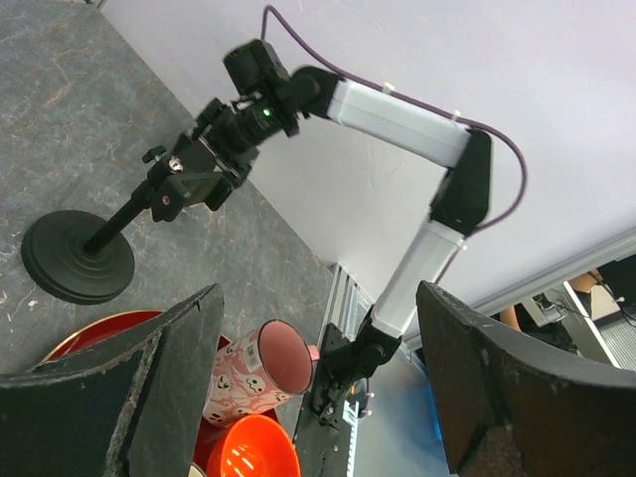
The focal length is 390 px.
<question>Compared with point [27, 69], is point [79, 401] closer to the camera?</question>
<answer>yes</answer>
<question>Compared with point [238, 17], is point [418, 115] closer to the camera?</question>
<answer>yes</answer>
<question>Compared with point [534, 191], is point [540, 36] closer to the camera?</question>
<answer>yes</answer>
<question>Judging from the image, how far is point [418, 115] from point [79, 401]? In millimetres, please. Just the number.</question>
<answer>495</answer>
